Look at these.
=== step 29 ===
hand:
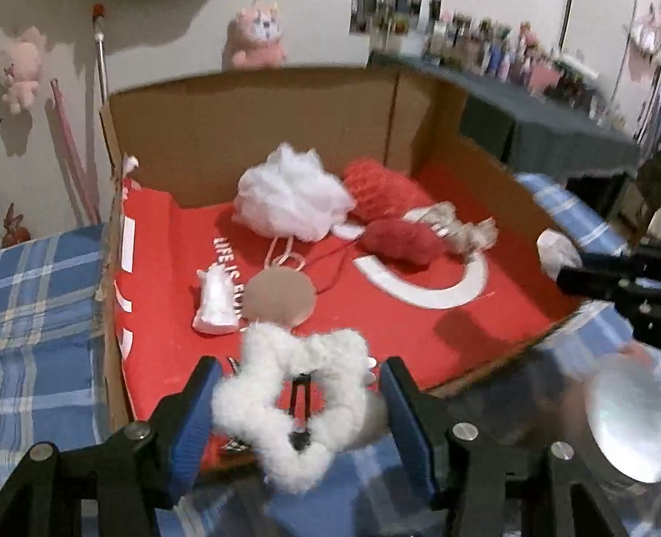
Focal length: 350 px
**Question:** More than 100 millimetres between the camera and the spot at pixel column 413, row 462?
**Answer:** no

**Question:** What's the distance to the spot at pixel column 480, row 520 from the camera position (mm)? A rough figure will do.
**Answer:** 47 millimetres

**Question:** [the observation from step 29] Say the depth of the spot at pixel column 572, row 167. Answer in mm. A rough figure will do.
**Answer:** 895 millimetres

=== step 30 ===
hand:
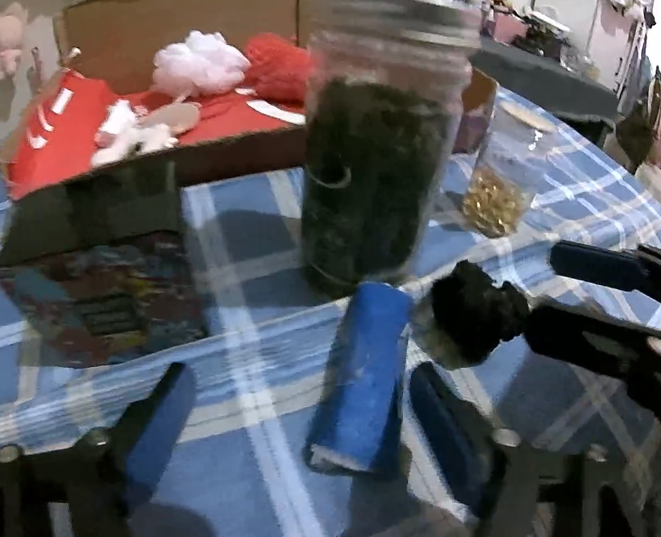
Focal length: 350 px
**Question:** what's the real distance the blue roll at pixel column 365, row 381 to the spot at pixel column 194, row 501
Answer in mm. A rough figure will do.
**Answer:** 72 millimetres

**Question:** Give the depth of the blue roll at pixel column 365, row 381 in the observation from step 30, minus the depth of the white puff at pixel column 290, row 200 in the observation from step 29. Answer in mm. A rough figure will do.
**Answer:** -157 millimetres

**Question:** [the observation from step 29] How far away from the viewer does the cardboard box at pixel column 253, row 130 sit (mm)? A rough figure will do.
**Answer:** 306 millimetres

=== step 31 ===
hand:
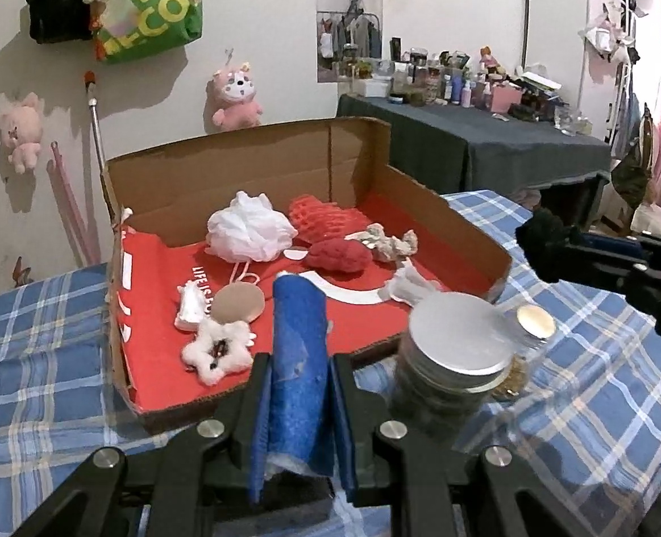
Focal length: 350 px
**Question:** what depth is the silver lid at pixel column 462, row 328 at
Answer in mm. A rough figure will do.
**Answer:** 159 millimetres

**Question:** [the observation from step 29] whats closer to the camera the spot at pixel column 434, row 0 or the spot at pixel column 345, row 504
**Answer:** the spot at pixel column 345, row 504

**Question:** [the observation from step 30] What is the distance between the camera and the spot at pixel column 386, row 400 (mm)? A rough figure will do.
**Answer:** 108 millimetres

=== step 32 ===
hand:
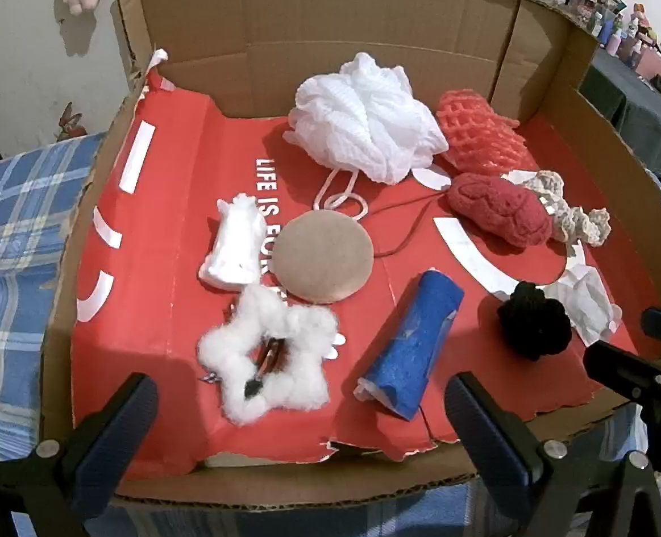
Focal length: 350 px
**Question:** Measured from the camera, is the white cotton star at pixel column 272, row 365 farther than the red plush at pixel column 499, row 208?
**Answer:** no

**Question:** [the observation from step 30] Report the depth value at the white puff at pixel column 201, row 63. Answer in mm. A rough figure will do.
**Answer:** 267 millimetres

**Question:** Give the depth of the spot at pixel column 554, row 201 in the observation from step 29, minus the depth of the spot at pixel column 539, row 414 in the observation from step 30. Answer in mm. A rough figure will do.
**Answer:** 324 millimetres

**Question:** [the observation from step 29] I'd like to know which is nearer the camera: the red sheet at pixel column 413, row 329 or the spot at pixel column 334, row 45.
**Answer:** the red sheet at pixel column 413, row 329

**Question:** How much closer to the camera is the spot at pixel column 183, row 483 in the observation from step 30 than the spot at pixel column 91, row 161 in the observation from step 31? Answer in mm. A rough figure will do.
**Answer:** 860 millimetres

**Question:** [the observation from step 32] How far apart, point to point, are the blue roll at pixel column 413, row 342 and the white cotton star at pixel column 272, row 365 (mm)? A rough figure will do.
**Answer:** 64 millimetres

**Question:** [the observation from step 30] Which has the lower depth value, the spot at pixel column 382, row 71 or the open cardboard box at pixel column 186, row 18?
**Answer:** the spot at pixel column 382, row 71

